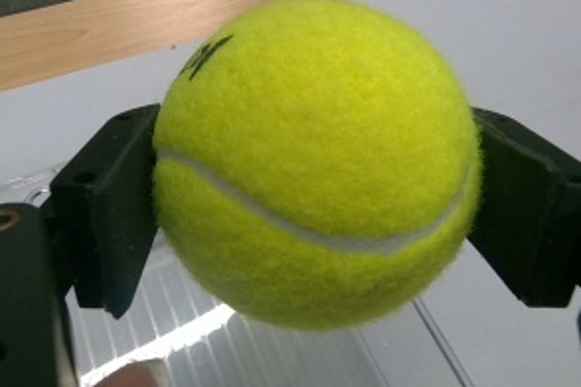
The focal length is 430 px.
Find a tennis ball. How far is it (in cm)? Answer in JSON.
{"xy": [317, 168], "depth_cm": 7.3}
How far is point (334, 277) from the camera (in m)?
0.076
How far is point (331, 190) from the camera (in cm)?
7.3
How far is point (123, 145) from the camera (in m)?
0.088
